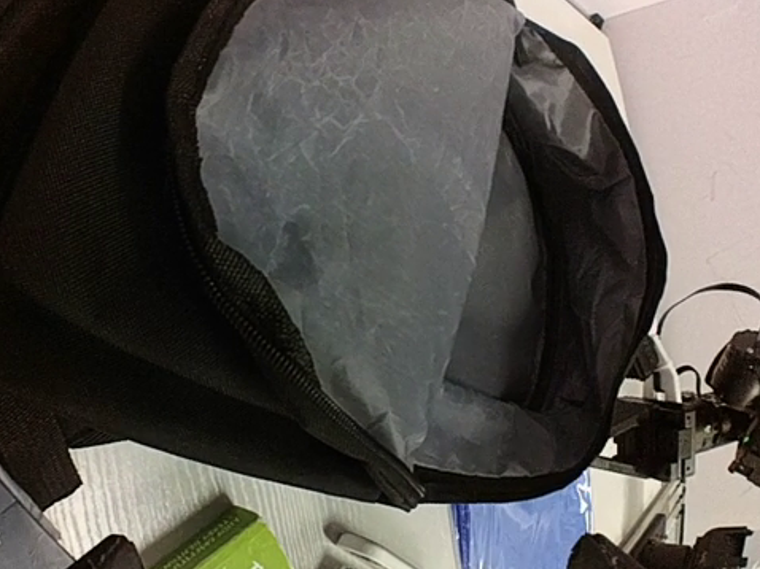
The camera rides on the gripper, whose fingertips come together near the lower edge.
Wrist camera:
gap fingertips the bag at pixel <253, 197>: 4.0in
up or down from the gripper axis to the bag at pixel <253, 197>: up
